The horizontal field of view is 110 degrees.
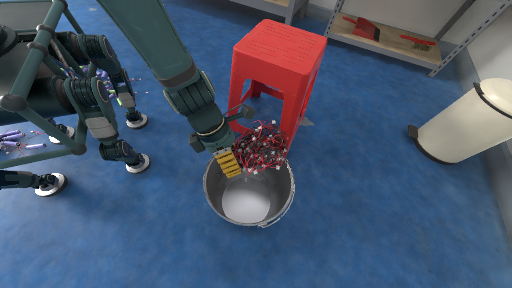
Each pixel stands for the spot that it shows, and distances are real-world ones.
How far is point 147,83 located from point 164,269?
1.00m

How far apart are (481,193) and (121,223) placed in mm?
1627

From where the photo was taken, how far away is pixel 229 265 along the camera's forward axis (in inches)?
25.17

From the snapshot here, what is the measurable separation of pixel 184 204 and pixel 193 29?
144.0 cm

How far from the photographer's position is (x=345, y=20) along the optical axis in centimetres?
161.7

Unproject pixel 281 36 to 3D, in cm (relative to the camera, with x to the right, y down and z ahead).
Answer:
(9.3, -39.1, 65.6)

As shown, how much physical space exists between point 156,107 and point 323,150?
3.089ft

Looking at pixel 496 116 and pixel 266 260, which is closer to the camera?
pixel 266 260

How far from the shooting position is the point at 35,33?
471 millimetres

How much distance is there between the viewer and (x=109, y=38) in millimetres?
1329

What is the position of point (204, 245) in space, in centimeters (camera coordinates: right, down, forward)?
(-19.0, 37.5, 66.6)

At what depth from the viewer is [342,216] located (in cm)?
76.7

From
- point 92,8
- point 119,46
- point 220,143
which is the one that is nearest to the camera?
point 220,143

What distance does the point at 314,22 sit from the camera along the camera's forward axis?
1.77 m

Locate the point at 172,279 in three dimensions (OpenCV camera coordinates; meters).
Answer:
(-0.280, 0.454, 0.605)

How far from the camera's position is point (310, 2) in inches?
69.18

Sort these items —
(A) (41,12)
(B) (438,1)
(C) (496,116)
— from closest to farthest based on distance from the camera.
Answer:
(A) (41,12)
(C) (496,116)
(B) (438,1)

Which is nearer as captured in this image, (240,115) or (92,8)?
(240,115)

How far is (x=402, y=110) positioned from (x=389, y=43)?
0.66 m

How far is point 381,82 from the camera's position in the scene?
1.32m

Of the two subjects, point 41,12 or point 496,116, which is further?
point 496,116

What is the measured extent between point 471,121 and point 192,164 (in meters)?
1.24

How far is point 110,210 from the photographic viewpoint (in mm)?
703
